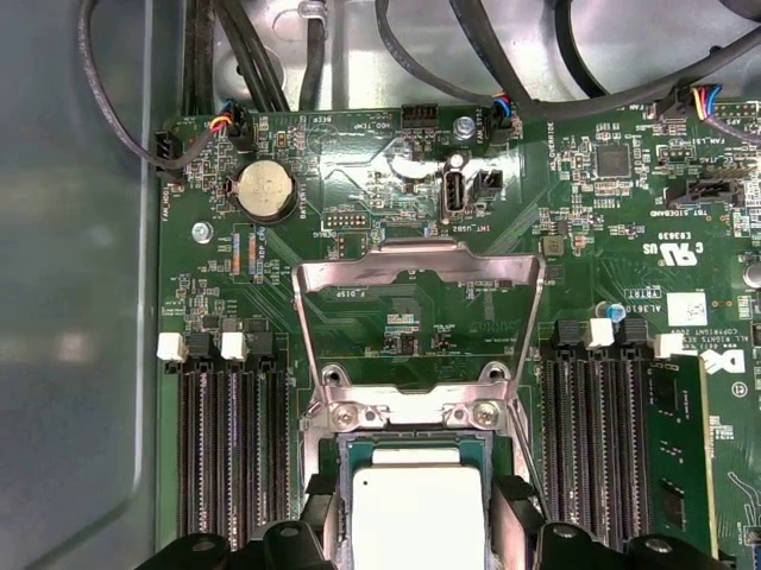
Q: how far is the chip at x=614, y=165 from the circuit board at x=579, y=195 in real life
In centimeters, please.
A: 1.6 cm.
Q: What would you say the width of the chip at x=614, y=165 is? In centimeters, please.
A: 1.2 cm.
